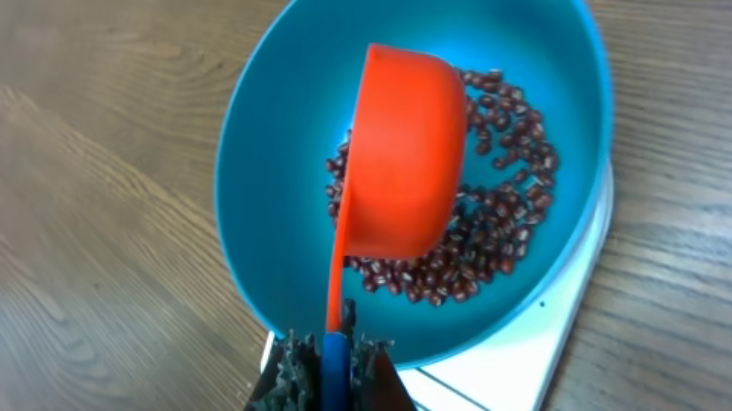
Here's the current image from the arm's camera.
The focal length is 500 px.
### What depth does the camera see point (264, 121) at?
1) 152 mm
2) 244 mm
2)

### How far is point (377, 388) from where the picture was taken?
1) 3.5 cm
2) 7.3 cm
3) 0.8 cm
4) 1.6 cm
2)

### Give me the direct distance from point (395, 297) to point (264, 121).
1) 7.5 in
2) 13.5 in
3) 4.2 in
3)

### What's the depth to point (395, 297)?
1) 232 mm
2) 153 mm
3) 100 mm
1)

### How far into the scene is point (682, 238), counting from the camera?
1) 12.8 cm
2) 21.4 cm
2)

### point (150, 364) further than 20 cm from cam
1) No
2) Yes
2)

